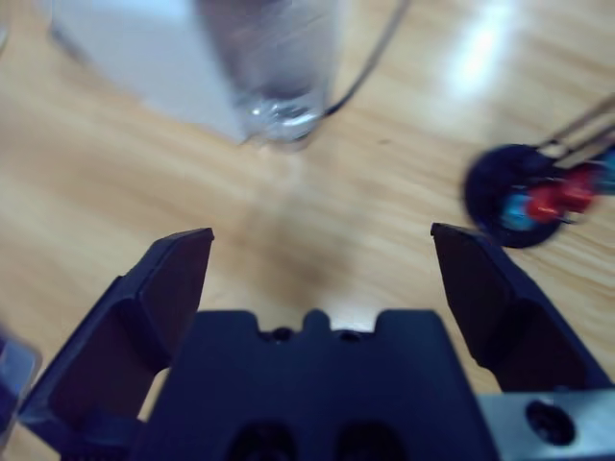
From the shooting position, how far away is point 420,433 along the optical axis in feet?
0.132

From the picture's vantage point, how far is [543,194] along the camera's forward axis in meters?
0.222

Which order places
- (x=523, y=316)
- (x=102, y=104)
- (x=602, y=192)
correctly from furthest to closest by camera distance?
(x=102, y=104)
(x=602, y=192)
(x=523, y=316)

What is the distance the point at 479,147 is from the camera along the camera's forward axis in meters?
0.306

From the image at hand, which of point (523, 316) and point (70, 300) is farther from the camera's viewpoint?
point (70, 300)

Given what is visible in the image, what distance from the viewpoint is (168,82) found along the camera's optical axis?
0.245 m

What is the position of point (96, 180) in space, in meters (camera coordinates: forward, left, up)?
(0.300, 0.232, 0.068)

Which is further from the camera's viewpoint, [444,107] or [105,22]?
[444,107]

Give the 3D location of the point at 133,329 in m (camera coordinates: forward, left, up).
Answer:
(0.071, 0.046, -0.021)

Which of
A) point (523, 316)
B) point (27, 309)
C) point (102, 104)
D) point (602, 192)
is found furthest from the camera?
point (102, 104)

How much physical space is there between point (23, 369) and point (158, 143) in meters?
0.260

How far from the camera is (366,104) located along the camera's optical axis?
31.3 cm

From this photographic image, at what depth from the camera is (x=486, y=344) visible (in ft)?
0.259

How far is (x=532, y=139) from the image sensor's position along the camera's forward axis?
1.009 ft

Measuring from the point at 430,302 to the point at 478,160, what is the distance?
15.5 cm

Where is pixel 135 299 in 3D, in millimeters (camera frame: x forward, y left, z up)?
(69, 43, -13)

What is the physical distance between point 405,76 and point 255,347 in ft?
1.165

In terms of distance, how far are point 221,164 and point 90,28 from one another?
0.144 meters

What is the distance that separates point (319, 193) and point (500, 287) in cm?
23.6

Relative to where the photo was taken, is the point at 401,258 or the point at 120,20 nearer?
the point at 120,20

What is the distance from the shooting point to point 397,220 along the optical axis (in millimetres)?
294

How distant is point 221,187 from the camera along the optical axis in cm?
29.9

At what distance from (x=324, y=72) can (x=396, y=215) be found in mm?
148
